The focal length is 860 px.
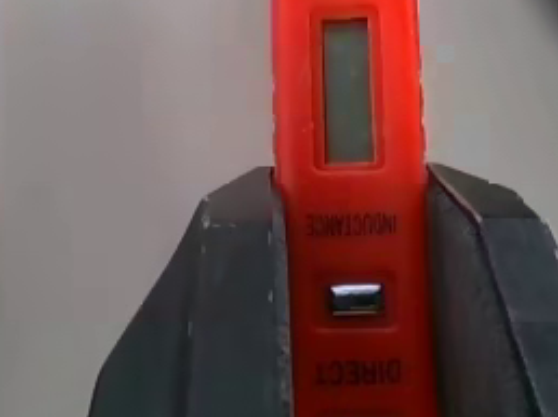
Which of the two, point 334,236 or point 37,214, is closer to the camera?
point 334,236

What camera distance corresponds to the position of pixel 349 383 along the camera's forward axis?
0.086m

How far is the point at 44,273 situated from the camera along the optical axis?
0.106 m

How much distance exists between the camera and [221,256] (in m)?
0.075

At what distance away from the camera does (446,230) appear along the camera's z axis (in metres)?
0.083

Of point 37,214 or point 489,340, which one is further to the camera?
point 37,214

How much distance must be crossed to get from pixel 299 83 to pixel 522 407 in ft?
0.135

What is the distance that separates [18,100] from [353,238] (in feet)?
0.172

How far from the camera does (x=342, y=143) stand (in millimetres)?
88

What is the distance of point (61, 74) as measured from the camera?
0.375 feet

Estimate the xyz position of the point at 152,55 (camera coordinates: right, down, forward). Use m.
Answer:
(-0.017, -0.021, 0.116)

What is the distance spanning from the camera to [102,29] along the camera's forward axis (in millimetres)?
116

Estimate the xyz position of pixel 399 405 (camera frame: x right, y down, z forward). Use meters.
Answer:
(0.012, 0.019, 0.086)

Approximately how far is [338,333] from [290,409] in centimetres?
2.4

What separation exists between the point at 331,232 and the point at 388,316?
10 mm

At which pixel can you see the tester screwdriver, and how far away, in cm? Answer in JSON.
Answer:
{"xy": [336, 96], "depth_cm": 8.9}

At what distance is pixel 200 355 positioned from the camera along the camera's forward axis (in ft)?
0.216
